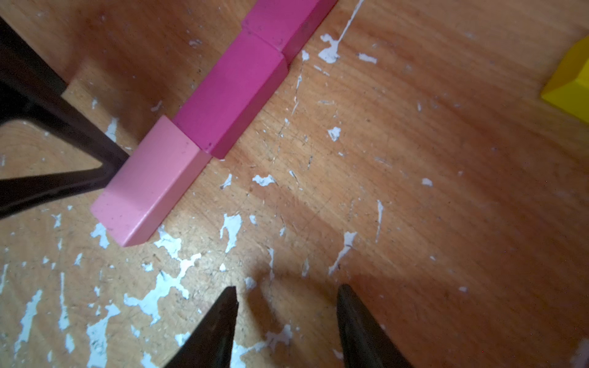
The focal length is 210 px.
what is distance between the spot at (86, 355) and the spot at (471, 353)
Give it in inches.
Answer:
~7.8 inches.
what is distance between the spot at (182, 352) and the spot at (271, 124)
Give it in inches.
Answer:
~3.9 inches.
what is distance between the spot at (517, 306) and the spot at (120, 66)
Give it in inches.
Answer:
~9.9 inches.
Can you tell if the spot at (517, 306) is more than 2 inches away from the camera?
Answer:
Yes.
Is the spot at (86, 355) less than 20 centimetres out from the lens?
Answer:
Yes.
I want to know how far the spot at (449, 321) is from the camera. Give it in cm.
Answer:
~9.4 centimetres.
